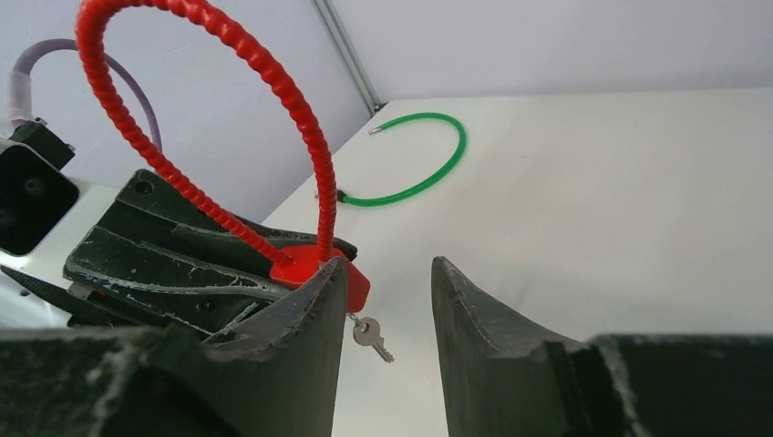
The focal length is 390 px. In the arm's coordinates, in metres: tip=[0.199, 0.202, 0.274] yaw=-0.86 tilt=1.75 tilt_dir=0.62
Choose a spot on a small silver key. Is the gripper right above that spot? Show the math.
Small silver key: pixel (365, 332)
Spot straight below the gripper: (387, 266)
Offset right in the image ≈ -0.035 m
Offset up in the image ≈ 0.013 m (measured in the arm's xy plane; from this camera angle, the point appears below the landing spot)
Image right, in the arm's axes = (cos(yaw), sin(yaw)) = (cos(-0.86), sin(-0.86)) = (0.652, -0.758)
Image up, in the arm's axes = (-sin(yaw), cos(yaw)) = (0.758, 0.652)
Move = offset right × image right + offset up × image up = -0.035 × (0.652, -0.758) + 0.013 × (0.758, 0.652) = (-0.013, 0.035) m
Target = tip + move = (0.199, 0.202) + (-0.013, 0.035) = (0.186, 0.237) m
Distance to move = √((-0.013)² + 0.035²) = 0.037 m
Lined up (within 0.02 m)? 0.037 ≥ 0.02, so no
